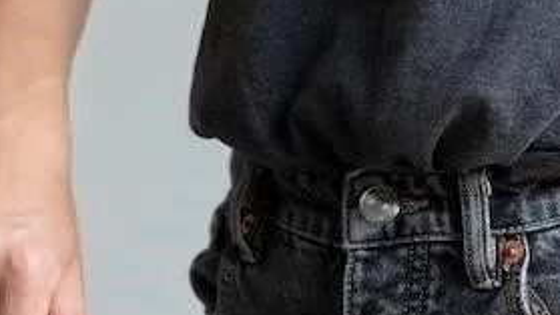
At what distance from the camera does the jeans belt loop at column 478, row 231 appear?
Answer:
1.24 m.
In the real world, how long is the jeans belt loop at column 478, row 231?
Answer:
0.06 m.
